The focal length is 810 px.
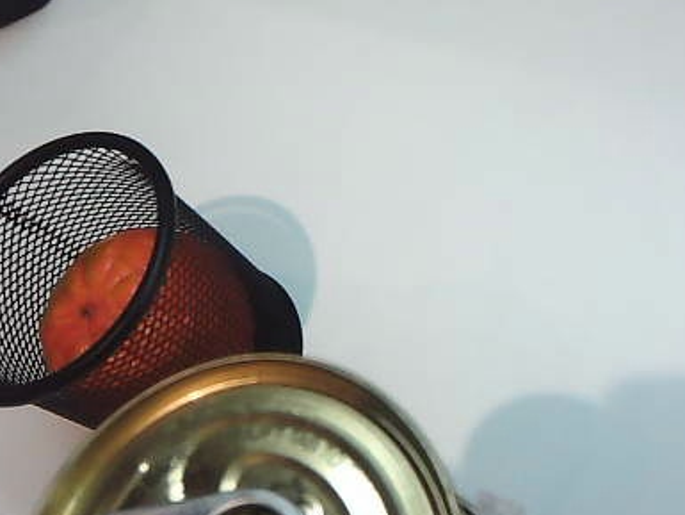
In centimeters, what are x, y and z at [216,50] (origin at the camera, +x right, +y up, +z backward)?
(-6.5, 10.6, -41.2)

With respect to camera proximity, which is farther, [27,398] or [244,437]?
[27,398]

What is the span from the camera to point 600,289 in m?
0.28

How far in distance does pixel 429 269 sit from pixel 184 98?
0.17 metres

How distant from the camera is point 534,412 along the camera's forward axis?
0.27m

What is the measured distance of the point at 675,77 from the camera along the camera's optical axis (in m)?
0.30

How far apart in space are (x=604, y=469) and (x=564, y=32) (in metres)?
0.17

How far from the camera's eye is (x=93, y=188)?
0.904 ft

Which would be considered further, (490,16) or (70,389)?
(490,16)

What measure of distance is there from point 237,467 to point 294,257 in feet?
0.81

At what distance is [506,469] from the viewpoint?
26.3 centimetres

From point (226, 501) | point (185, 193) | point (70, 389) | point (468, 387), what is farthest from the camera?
point (185, 193)

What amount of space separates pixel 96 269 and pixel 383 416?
7.82 inches

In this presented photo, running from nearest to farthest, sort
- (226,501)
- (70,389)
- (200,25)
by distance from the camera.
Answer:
(226,501), (70,389), (200,25)

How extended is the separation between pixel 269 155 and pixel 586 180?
0.14m

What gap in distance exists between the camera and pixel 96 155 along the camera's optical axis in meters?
0.27

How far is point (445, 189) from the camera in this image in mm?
320

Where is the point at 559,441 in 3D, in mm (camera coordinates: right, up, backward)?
(69, -58, -261)

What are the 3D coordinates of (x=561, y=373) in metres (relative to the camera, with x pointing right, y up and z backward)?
(0.072, -0.038, -0.270)

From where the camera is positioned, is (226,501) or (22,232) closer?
(226,501)

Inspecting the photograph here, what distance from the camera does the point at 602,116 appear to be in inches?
12.06

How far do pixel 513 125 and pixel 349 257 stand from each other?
83mm

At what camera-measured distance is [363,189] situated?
336mm
